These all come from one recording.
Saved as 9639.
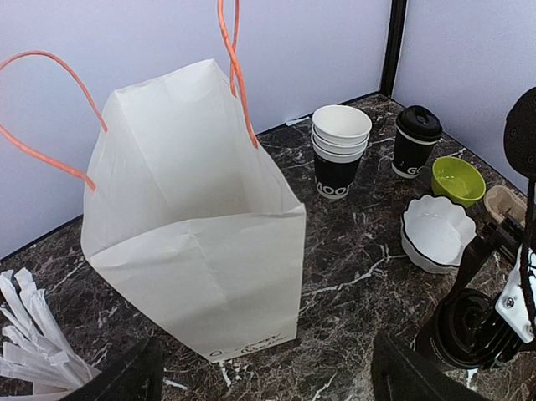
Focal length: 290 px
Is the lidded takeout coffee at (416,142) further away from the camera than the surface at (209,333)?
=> yes
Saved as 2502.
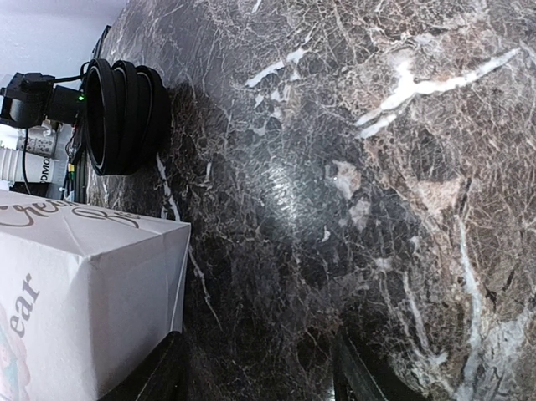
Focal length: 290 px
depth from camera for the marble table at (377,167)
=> It's roughly 9.6 cm from the lens.
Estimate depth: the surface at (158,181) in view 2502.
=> 19.9 cm.
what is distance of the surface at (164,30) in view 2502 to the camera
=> The camera is 24.1 cm from the surface at (164,30) in view 2502.
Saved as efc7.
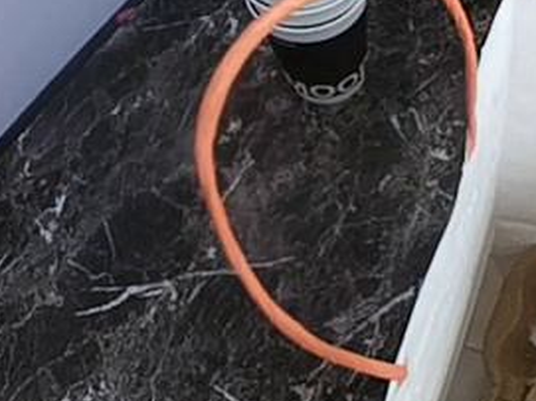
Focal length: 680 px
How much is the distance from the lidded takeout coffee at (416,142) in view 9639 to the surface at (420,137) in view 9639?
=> Approximately 1.2 cm.
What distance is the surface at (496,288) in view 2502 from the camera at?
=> About 6.4 cm.
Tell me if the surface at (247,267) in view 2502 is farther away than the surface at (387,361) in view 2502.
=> yes
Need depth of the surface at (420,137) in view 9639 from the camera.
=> Somewhere near 42.5 cm.
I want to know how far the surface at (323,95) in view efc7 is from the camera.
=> 52.1 cm or so.
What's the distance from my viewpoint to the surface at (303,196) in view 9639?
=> It's 49.8 cm away.
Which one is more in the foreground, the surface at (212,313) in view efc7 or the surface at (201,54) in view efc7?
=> The surface at (212,313) in view efc7 is closer to the camera.
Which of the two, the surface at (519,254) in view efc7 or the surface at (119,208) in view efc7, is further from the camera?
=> The surface at (119,208) in view efc7, I'd say.
